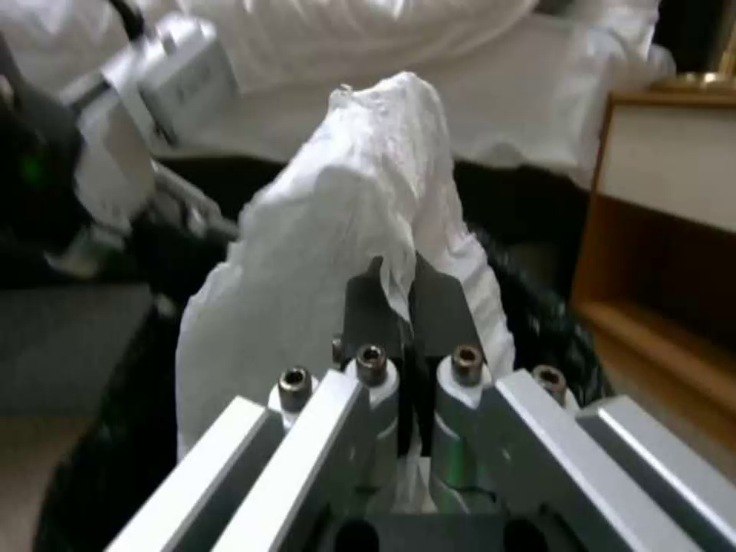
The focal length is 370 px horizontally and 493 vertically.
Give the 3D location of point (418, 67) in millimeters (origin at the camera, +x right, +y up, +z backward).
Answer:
(76, 239, -563)

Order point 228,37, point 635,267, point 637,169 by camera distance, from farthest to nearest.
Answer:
point 635,267, point 637,169, point 228,37

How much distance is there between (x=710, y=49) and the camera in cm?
82.4

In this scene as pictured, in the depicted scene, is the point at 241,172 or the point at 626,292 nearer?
the point at 241,172

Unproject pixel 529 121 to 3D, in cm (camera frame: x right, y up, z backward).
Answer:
(30.0, 21.8, -69.3)

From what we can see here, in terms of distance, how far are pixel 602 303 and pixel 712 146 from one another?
0.366 meters

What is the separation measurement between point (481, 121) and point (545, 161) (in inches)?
6.50

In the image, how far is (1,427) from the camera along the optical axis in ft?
1.713

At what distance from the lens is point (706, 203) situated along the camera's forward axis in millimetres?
635

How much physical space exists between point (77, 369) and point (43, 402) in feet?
0.219

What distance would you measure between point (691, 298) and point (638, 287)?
10.8 centimetres

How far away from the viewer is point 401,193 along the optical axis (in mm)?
141

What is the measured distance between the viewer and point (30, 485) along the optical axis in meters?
0.484

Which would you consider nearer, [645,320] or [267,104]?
[267,104]

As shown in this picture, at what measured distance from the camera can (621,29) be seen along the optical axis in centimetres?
76.3

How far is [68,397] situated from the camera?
1.809 ft

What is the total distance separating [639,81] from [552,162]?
26.4 cm

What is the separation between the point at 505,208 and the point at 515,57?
0.700 ft

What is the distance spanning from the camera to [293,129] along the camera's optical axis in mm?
521

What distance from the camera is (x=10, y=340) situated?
489mm

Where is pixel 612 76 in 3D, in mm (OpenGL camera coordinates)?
(497, 308, -752)

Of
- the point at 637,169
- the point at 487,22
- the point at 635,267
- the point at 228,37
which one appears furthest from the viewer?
the point at 635,267

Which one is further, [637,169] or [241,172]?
[637,169]
